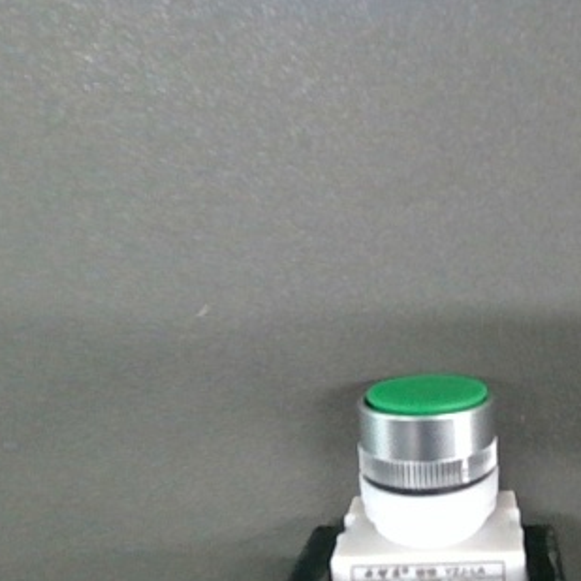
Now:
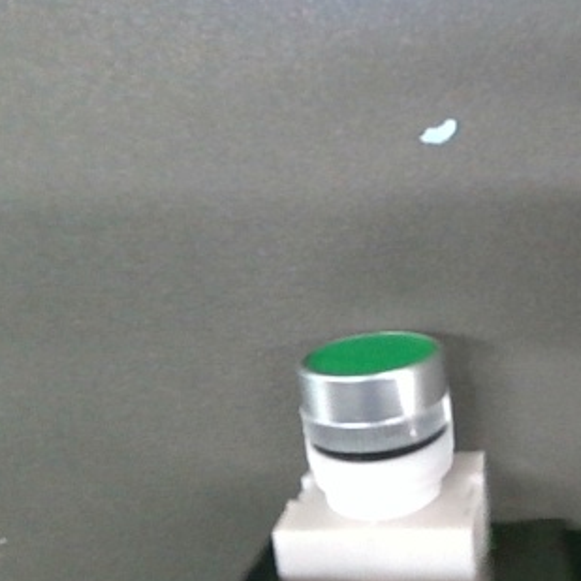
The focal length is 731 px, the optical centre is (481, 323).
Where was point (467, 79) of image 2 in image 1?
out of view
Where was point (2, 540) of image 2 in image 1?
out of view
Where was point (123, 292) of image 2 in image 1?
[520, 466]
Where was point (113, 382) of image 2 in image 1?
hidden
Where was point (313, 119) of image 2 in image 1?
out of view
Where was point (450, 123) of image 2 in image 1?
out of view
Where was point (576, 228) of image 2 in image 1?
out of view
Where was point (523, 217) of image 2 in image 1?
out of view
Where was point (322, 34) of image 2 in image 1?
out of view
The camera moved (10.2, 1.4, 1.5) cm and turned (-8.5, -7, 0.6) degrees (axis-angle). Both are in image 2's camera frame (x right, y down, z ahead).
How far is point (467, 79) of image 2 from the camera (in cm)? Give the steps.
In image 1: out of view, so can't triangulate
Depth by eye ≈ 13.1 cm
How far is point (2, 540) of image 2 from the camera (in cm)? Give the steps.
In image 1: out of view, so can't triangulate
Depth by eye ≈ 17.2 cm
